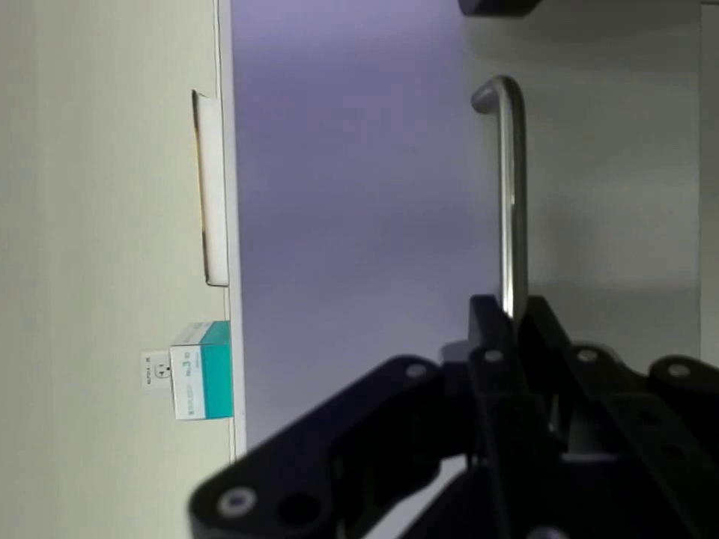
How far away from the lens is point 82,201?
1041mm

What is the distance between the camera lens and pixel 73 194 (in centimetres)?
103.9

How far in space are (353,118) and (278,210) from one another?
38 millimetres

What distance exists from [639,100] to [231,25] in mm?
133

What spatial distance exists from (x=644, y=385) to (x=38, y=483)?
123.8 cm

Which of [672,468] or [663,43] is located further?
[663,43]

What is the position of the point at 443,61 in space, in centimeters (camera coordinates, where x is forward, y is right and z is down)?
(17.5, 2.7, -6.7)

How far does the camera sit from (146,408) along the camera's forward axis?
3.553 feet

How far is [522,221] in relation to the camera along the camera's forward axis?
0.161 m

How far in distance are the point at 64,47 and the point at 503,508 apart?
1.163 m

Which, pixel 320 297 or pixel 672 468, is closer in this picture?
pixel 672 468

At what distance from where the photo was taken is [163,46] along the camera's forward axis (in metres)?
1.017

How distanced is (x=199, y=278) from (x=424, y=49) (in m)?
0.944

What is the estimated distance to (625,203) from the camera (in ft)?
0.599

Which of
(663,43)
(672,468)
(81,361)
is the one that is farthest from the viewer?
(81,361)

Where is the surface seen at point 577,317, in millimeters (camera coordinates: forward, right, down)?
(187, 77, 17)

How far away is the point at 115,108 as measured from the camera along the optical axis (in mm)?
1027

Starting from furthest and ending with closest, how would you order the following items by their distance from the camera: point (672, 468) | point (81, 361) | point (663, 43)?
point (81, 361) > point (663, 43) > point (672, 468)

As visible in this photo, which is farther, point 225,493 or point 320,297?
point 320,297

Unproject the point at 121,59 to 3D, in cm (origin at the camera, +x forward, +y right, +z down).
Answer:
(101.9, -41.9, -37.3)

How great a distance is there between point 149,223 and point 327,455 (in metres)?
1.032

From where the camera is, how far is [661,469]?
0.080 metres

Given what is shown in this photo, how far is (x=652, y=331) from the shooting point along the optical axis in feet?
0.619
